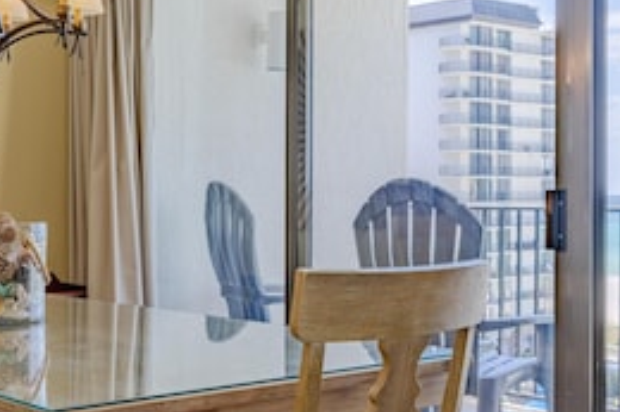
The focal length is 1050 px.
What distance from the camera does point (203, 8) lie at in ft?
14.7

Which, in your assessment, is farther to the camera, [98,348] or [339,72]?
[339,72]

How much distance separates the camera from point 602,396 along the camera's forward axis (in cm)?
314

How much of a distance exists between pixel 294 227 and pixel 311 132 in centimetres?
37

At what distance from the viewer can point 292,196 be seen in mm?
4033

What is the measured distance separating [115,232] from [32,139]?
70 centimetres

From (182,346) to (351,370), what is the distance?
43 centimetres

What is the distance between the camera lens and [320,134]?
397cm

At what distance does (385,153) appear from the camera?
3746 millimetres

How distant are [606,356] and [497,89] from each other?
34.9 inches

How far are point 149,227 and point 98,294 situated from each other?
369 mm

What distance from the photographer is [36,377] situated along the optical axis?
1.80 m

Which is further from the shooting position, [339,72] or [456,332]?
[339,72]

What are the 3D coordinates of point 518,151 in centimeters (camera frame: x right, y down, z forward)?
(64, -17, 335)

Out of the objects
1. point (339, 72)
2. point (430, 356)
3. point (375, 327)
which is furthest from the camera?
point (339, 72)

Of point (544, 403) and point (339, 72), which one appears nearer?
point (544, 403)

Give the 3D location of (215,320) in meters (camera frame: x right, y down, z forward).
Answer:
(-0.24, 0.29, 2.63)

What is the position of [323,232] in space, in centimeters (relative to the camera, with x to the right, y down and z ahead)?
(4, 10, 395)

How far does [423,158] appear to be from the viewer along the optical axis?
360 cm

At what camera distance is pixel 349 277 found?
156 centimetres

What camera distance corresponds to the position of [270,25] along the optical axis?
4.16 meters

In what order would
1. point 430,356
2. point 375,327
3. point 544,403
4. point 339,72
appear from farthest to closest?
1. point 339,72
2. point 544,403
3. point 430,356
4. point 375,327

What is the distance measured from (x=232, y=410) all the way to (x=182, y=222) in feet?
9.30
